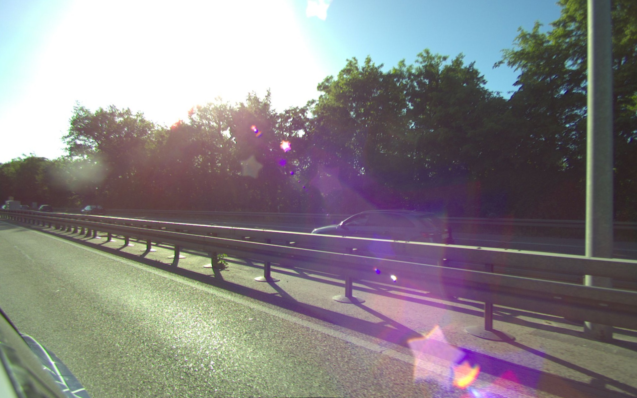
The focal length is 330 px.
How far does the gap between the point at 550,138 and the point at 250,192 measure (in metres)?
24.3

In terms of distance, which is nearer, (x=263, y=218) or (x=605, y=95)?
(x=605, y=95)

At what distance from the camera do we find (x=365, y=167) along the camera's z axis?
2481cm

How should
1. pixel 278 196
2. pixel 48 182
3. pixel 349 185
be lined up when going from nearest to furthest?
pixel 349 185 → pixel 278 196 → pixel 48 182

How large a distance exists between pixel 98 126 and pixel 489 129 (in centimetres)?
6161

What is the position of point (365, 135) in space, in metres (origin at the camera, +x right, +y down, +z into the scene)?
(3.99, -4.60, 25.23)

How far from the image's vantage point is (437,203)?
2097 centimetres

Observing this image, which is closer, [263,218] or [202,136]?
[263,218]

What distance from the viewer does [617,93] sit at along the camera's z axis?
11.9 ft

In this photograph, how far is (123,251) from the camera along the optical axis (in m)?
10.5

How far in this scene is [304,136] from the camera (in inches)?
1165

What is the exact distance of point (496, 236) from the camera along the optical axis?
738cm

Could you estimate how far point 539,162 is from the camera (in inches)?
659

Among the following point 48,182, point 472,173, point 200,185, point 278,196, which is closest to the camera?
point 472,173

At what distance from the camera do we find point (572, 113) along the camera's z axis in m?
16.3

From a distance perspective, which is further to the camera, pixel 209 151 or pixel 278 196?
pixel 209 151

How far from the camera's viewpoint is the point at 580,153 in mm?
16155

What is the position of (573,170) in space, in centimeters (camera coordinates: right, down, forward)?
(1280, -131, 1632)

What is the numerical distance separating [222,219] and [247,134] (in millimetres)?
8354

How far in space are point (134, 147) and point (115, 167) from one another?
8.71m

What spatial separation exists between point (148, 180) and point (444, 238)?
4363 cm

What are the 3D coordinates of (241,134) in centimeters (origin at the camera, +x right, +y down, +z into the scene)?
(-688, -585, 3146)

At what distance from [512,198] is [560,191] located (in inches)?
83.3
